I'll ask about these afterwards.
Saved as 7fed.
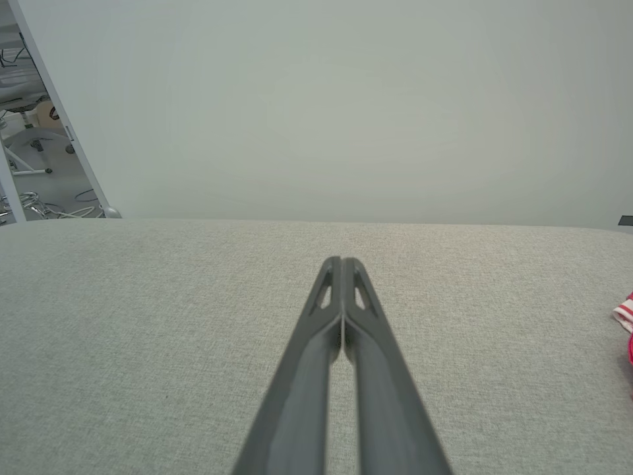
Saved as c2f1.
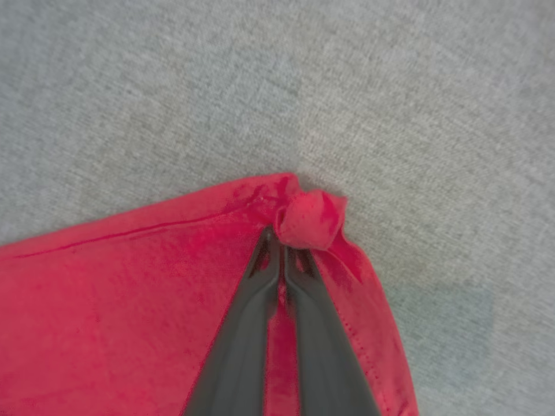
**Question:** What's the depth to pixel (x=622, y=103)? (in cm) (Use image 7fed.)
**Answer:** 45 cm

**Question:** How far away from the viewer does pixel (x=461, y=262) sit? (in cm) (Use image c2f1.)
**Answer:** 10 cm

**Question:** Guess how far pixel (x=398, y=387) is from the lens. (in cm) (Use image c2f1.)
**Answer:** 11 cm

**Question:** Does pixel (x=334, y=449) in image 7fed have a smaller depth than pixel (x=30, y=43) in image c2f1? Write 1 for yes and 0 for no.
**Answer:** 0

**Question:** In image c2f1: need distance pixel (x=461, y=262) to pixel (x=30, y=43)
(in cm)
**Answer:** 15 cm

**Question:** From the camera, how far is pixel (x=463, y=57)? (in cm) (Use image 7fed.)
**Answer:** 48 cm

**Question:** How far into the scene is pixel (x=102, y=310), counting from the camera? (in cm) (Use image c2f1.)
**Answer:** 9 cm

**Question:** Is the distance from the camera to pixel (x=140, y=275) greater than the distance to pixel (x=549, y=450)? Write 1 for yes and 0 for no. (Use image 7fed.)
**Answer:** 1

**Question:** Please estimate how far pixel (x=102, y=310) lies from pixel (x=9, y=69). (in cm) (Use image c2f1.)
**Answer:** 8 cm

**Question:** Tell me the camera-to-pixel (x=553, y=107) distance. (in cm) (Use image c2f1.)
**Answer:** 9 cm

